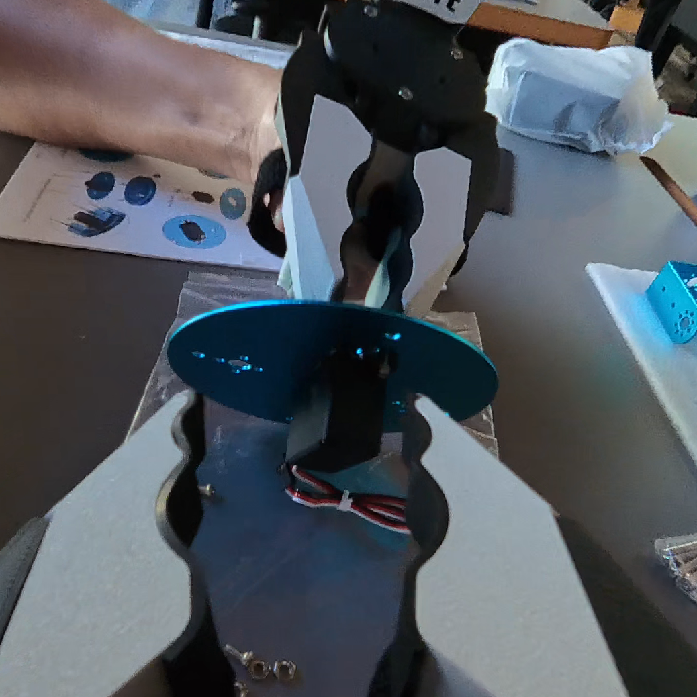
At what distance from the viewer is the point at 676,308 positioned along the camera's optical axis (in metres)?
0.379

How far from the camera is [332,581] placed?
19.9 cm

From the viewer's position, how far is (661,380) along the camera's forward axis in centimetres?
34.0

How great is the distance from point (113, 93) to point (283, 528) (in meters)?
0.304

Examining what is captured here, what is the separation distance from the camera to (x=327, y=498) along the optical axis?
21.4 cm

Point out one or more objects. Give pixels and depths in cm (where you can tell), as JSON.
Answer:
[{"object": "clear plastic sheet", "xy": [174, 388]}, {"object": "printed sheet", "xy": [119, 214], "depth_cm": 36.4}]

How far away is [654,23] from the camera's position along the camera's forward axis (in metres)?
2.684

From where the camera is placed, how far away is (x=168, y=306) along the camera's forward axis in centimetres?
30.7

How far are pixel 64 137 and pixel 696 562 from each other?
0.456 m

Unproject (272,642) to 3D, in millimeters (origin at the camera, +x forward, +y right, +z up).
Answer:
(176, -27, -107)

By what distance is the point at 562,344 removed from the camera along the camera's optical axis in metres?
0.355

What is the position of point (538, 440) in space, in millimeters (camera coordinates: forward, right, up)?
(285, 98, -52)

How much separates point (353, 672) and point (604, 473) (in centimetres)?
17.0

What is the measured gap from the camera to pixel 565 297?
1.302 ft
